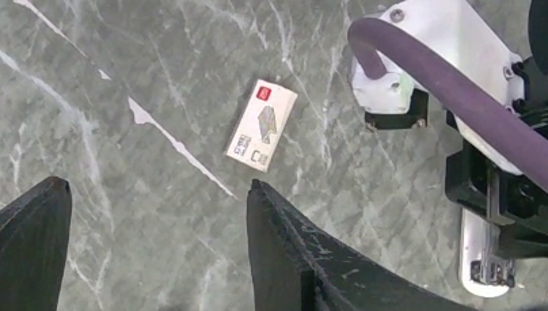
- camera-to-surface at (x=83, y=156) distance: 39.2 cm
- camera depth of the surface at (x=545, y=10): 18.4 cm
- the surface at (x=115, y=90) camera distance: 39.5 cm
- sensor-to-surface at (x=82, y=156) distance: 39.2 cm
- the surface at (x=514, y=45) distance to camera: 41.0 cm
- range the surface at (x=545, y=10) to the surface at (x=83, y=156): 29.9 cm
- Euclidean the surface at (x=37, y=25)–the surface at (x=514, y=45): 32.6 cm
